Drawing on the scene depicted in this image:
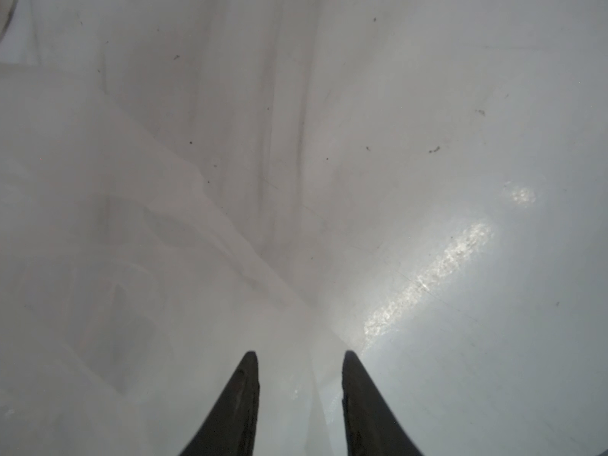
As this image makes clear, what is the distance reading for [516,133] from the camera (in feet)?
0.391

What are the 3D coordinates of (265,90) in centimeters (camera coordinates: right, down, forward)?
(-2.1, -6.9, 13.5)

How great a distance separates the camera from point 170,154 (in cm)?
15.2

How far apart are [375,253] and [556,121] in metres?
0.099

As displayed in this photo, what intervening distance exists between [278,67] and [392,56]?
0.186 ft

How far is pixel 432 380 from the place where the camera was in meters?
0.150

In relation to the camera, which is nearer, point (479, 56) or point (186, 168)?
point (479, 56)

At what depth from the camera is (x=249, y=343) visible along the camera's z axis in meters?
0.163

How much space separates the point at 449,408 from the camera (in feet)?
0.497

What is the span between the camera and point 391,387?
15.6 cm

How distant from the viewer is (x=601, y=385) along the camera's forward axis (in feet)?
0.440

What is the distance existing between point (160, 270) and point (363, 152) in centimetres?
14.2

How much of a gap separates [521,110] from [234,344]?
0.636ft

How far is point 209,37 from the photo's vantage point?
0.443 feet

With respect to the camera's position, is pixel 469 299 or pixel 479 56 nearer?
pixel 479 56

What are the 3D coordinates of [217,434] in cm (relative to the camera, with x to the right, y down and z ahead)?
(-2.1, 4.6, 6.2)
